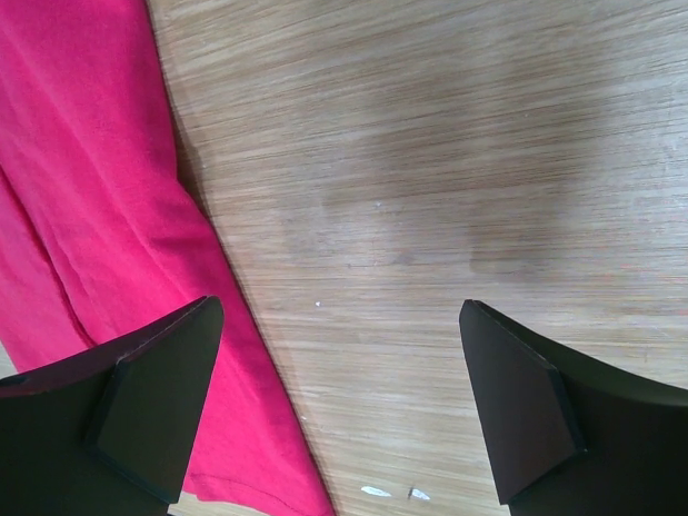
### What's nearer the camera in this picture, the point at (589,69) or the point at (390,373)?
Comparing the point at (589,69) and the point at (390,373), the smaller distance from the camera belongs to the point at (589,69).

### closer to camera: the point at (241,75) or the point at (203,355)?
Between the point at (241,75) and the point at (203,355), the lens is nearest to the point at (203,355).

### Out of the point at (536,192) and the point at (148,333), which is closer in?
From the camera's viewpoint, the closer of the point at (536,192) and the point at (148,333) is the point at (148,333).

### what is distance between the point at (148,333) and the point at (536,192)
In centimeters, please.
The Euclidean distance from the point at (148,333) to the point at (536,192) measures 12.2 cm.

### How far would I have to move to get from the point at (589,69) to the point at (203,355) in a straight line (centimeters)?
Measured point to point, the point at (589,69) and the point at (203,355) are 13.9 cm apart.

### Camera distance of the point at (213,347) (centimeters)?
In camera coordinates, the point at (213,347) has a depth of 14.2 cm.

